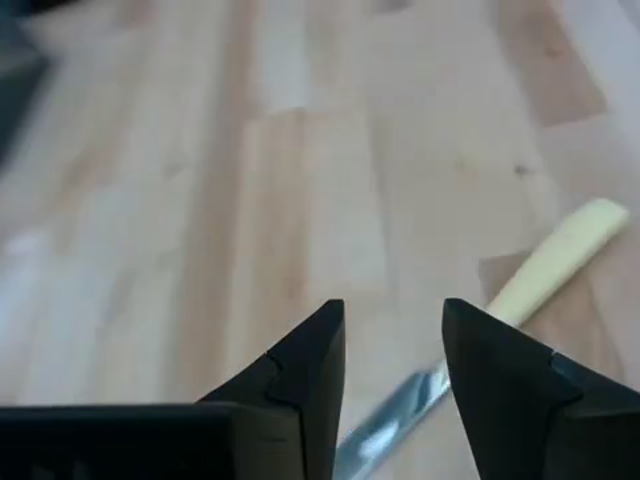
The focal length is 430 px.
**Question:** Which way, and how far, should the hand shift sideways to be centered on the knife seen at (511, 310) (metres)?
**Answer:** 0.059 metres to the right

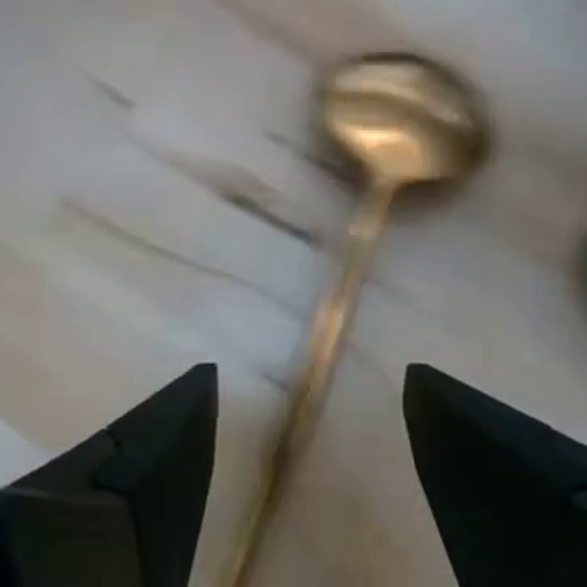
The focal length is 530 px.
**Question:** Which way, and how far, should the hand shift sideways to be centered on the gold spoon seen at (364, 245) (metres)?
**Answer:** 0.014 metres to the right

